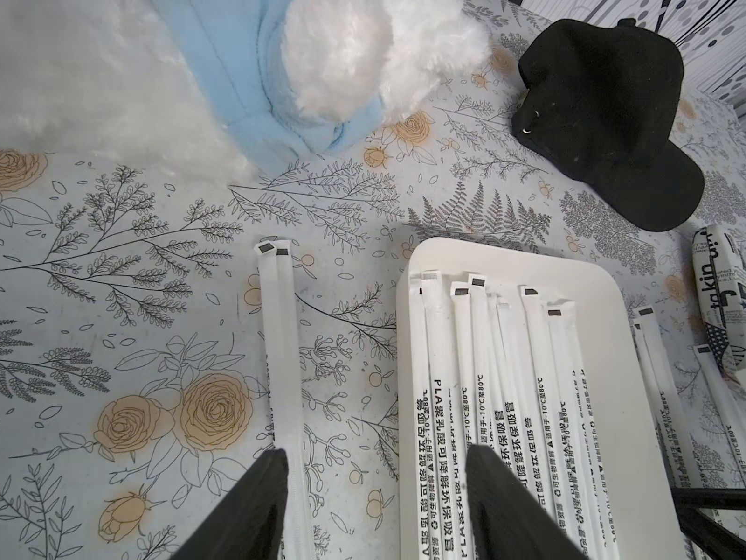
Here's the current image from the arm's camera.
tool-frame move to the plush toy: Left by 3.0 in; up by 3.8 in; forward by 4.2 in
fingertip line-up move for the shallow white tray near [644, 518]: Right by 7.4 in; down by 5.8 in
the shallow white tray distance along gripper axis: 2.5 in
